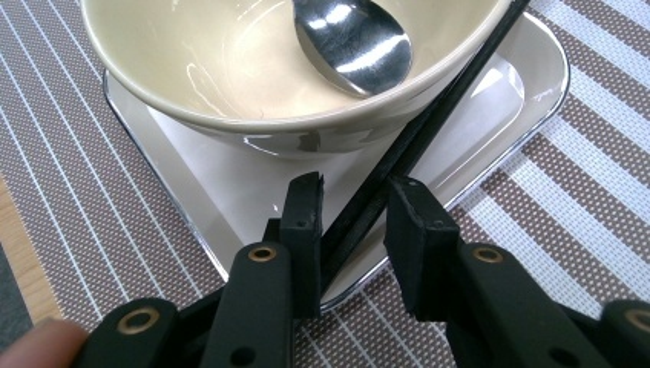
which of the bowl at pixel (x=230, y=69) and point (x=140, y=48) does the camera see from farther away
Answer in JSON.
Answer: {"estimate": "bowl at pixel (x=230, y=69)"}
